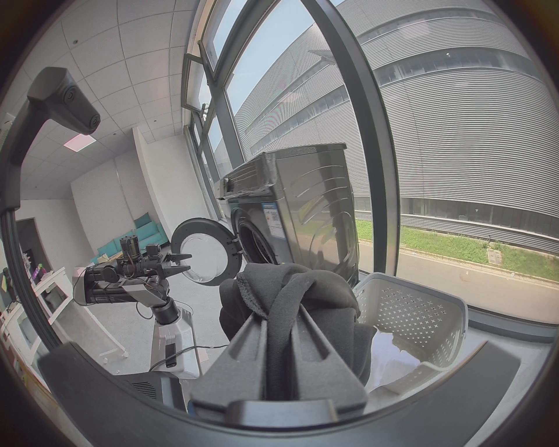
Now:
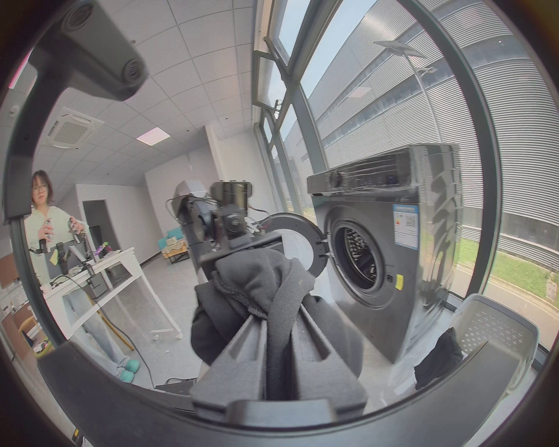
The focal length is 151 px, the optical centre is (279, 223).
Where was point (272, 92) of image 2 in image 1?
[202, 95]
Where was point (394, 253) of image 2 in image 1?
[274, 244]
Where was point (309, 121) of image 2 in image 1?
[231, 126]
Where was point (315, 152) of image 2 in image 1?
[236, 157]
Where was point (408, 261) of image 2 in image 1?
[283, 250]
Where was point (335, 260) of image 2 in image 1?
[248, 256]
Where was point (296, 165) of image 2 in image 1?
[224, 169]
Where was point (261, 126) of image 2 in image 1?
[191, 128]
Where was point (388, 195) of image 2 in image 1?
[257, 195]
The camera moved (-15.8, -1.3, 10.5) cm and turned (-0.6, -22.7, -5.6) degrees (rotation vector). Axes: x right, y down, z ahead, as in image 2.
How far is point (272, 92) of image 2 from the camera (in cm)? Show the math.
Match in image 1: (202, 95)
Lens distortion: too large to triangulate
Estimated depth ≈ 223.2 cm
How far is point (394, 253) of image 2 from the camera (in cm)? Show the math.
Match in image 1: (274, 244)
Lens distortion: too large to triangulate
Estimated depth ≈ 36.8 cm
